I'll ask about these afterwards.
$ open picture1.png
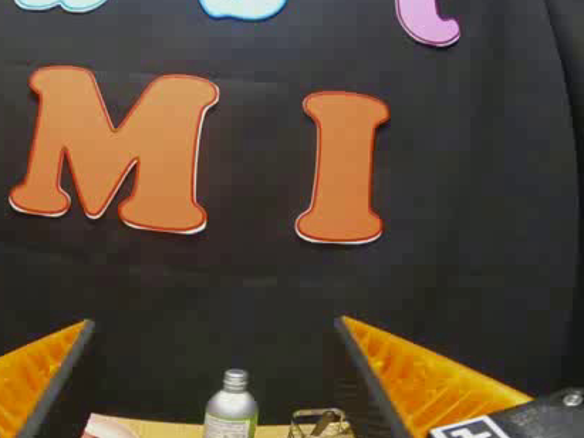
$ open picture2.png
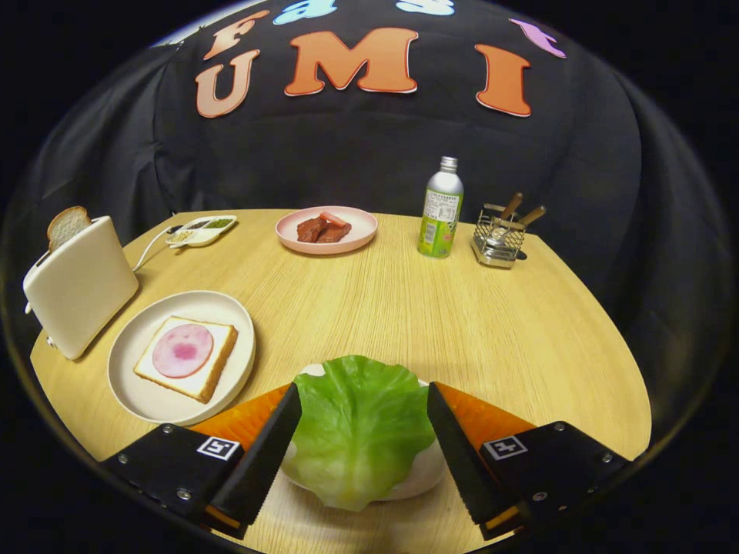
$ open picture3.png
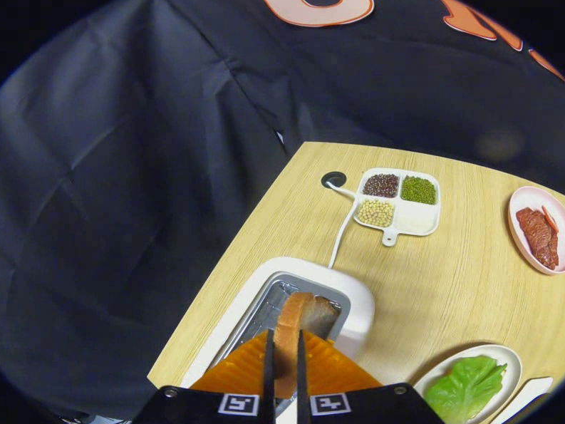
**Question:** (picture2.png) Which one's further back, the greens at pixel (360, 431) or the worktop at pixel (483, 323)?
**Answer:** The worktop.

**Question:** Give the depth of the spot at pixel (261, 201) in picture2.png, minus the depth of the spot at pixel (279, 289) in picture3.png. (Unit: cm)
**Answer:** 56.5 cm.

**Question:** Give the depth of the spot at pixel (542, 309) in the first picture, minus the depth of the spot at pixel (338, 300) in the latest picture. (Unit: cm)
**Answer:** 68.0 cm.

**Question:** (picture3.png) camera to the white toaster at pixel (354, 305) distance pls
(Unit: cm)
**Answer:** Roughly 16.6 cm.

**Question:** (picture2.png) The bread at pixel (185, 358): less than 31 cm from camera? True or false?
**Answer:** True.

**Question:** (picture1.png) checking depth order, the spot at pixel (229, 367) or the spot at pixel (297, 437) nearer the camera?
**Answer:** The spot at pixel (297, 437).

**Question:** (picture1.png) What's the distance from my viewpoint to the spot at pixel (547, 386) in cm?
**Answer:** Roughly 84.5 cm.

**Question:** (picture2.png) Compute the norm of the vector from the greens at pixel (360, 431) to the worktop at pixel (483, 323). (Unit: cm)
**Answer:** Roughly 22.4 cm.

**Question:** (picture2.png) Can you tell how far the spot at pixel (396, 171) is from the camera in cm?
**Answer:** Roughly 62.8 cm.

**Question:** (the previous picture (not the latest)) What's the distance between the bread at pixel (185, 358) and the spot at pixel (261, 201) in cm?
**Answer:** Roughly 72.4 cm.

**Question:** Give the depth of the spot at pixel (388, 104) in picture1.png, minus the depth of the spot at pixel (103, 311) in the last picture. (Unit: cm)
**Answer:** 35.9 cm.

